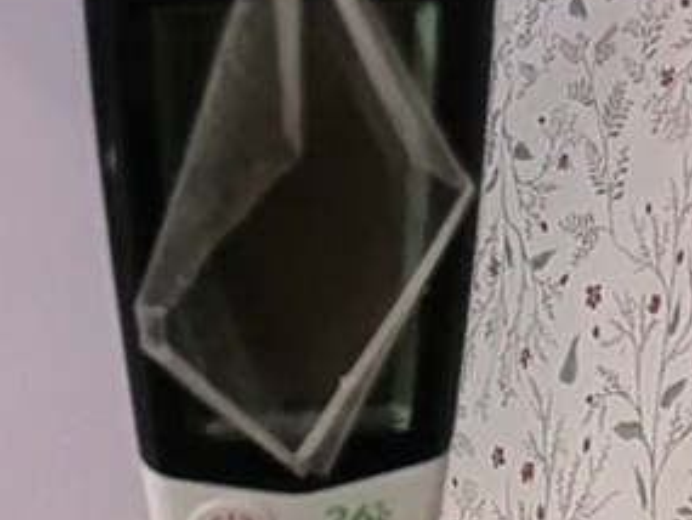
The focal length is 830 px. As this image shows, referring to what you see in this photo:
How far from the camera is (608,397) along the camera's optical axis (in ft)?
1.565

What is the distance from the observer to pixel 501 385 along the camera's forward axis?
59.0cm

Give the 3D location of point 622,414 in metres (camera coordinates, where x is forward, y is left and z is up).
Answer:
(0.460, -0.160, -0.092)

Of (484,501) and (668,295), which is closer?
(668,295)

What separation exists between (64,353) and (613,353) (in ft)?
1.389

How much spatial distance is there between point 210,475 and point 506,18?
0.664 m

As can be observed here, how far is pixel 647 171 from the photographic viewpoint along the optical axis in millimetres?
478

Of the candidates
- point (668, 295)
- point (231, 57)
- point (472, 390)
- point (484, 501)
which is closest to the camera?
point (231, 57)

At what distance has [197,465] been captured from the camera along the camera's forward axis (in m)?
0.071

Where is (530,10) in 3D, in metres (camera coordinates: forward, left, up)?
(0.643, -0.152, 0.199)

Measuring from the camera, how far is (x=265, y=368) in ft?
0.219

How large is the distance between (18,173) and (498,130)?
400mm

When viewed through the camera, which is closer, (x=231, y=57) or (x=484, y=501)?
(x=231, y=57)

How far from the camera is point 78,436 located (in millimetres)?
645

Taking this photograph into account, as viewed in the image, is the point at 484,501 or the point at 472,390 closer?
the point at 484,501

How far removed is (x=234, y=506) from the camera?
0.074 metres

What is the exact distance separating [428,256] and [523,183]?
56.9 centimetres

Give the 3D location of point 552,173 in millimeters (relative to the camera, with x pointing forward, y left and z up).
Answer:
(579, -148, 59)

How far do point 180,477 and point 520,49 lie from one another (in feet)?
2.051

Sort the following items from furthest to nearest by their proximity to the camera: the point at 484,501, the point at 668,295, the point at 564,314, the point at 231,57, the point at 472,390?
the point at 472,390 → the point at 484,501 → the point at 564,314 → the point at 668,295 → the point at 231,57

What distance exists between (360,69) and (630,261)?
45.6cm

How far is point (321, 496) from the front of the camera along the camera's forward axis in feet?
0.241

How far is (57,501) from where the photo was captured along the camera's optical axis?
0.633 meters
